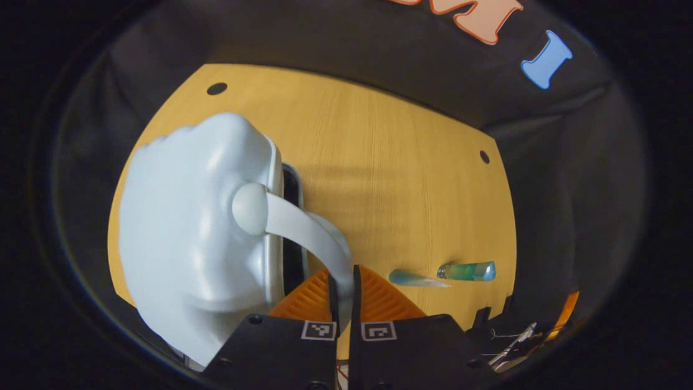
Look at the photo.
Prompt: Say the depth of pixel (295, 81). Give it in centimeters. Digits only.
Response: 36.1

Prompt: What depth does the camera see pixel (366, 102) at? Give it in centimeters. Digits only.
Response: 39.4

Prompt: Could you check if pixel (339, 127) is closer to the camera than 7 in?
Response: No.

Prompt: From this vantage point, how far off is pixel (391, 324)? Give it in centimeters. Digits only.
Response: 6.6

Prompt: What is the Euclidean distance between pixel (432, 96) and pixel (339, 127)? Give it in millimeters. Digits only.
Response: 290

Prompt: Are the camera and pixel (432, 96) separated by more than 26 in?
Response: No.

